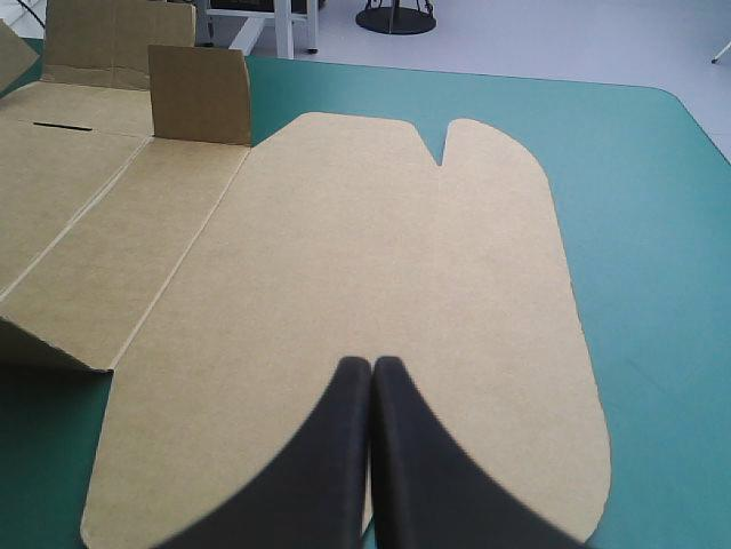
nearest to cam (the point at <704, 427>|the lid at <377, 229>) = the point at <704, 427>
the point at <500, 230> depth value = 45.8cm
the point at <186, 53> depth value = 47.6cm
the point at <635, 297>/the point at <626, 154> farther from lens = the point at <626, 154>
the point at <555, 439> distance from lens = 31.0cm
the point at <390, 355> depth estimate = 34.8cm
